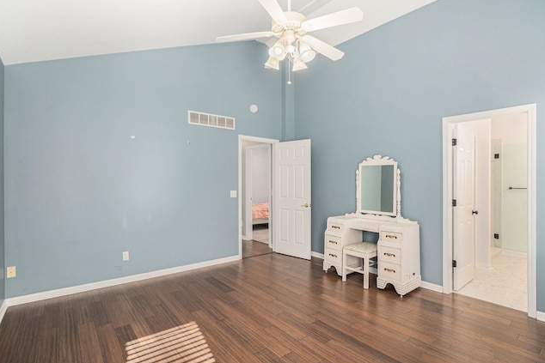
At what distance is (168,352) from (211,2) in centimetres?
344

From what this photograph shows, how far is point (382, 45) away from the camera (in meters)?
3.92

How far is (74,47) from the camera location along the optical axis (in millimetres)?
3058

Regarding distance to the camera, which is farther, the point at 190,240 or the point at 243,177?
the point at 243,177

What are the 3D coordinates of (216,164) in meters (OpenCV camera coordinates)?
(-0.92, -0.28, 4.51)

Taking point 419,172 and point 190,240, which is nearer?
point 419,172

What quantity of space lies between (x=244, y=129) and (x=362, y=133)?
196cm

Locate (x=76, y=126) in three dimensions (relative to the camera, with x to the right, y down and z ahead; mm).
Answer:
(-2355, -660, 3329)

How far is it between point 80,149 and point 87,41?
1228mm

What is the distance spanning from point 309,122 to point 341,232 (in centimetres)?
217

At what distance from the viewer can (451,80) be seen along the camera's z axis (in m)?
3.25

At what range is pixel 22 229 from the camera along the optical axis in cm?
304

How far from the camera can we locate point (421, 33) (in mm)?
3491

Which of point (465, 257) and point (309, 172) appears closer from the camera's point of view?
point (465, 257)

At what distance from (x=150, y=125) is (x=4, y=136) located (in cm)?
149

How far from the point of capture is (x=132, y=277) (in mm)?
3714

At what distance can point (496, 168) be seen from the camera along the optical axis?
502cm

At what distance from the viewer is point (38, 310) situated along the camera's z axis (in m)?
2.90

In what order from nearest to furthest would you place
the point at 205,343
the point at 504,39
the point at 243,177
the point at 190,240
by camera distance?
the point at 205,343
the point at 504,39
the point at 190,240
the point at 243,177

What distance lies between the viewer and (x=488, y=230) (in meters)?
4.19

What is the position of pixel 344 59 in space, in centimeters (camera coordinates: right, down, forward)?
(115, -195, 445)

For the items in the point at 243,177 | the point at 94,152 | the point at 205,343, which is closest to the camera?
the point at 205,343

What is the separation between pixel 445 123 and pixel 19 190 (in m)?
4.88
